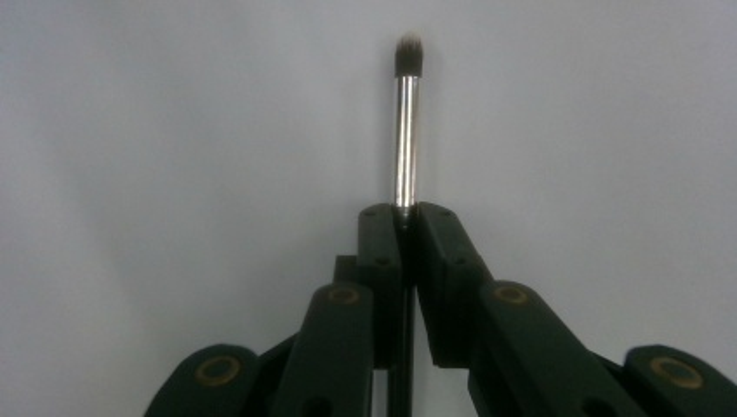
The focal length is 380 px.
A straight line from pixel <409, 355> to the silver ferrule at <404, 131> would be 56 mm long.
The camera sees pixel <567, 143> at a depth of 112 mm.
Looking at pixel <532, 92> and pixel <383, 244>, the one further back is pixel <532, 92>.
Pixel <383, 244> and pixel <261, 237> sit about 48 mm from each other.
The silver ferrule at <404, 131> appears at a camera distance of 96 mm.
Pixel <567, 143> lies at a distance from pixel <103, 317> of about 149 mm.
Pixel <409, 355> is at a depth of 93 mm.
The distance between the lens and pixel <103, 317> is 112 mm.
